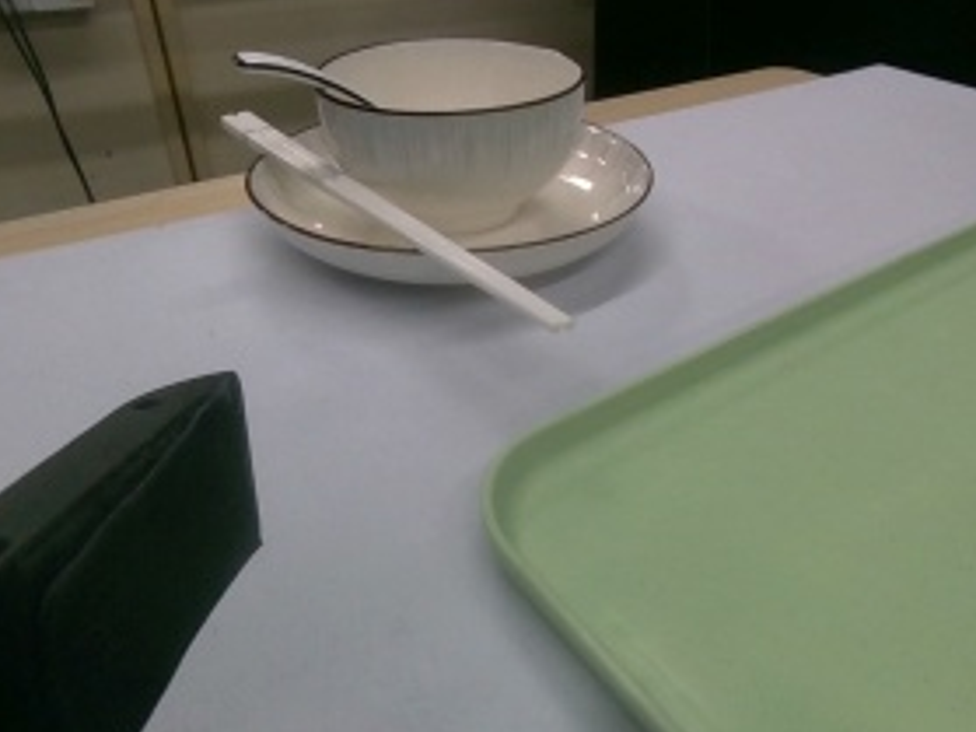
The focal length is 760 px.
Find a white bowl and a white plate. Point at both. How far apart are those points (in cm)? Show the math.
White bowl: at (467, 134), depth ≈ 28.5 cm
White plate: at (585, 201), depth ≈ 36.5 cm
Gap in the image plane ≈ 5.0 cm
Depth gap = 36.5 - 28.5 = 8.0 cm
Straight-line distance = √(gap in the image plane² + depth gap²) = √(5.0² + 8.0²) = 9.4 cm
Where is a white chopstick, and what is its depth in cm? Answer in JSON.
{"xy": [313, 166], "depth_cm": 32.8}
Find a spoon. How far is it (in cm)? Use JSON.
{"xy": [253, 61], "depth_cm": 28.2}
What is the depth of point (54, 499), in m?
0.064
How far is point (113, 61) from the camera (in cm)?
128.3
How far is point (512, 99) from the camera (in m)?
0.366
